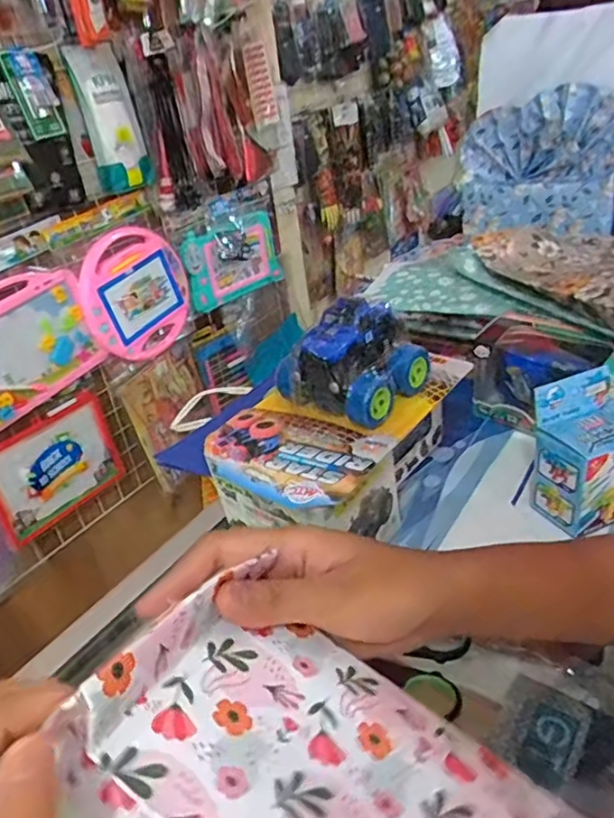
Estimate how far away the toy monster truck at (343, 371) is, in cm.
46.0
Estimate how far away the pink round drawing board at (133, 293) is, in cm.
130.0
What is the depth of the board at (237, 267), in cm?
150.7
